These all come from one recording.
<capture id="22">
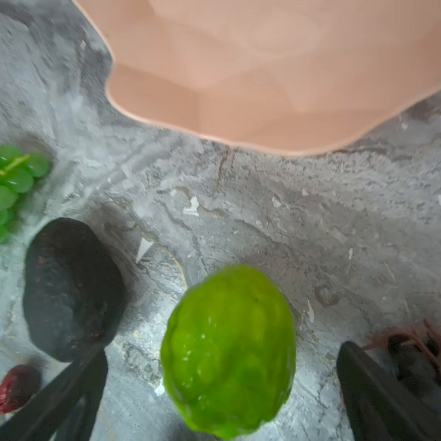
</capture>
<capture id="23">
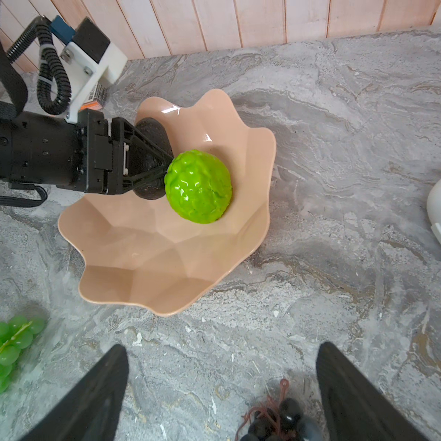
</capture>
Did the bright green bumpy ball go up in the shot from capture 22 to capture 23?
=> Yes
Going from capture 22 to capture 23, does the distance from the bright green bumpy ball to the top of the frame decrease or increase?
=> Decrease
